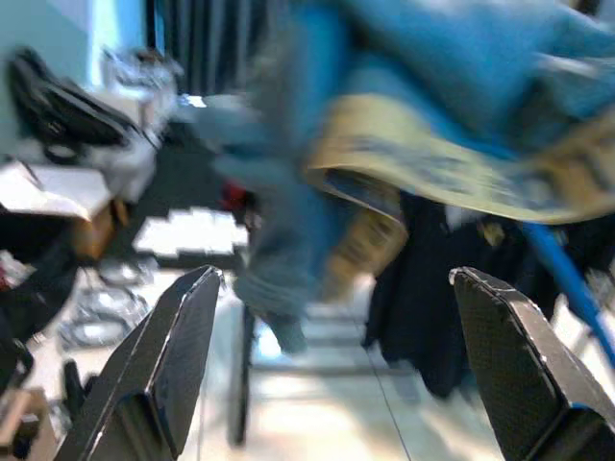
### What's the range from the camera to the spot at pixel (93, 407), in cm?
6.5

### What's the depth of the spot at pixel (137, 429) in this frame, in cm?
6.7

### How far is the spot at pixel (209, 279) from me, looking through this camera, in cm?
9.4

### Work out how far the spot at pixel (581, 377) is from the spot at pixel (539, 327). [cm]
1.3

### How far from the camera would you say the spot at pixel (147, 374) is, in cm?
7.0

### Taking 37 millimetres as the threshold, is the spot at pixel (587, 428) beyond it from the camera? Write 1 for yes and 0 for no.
1

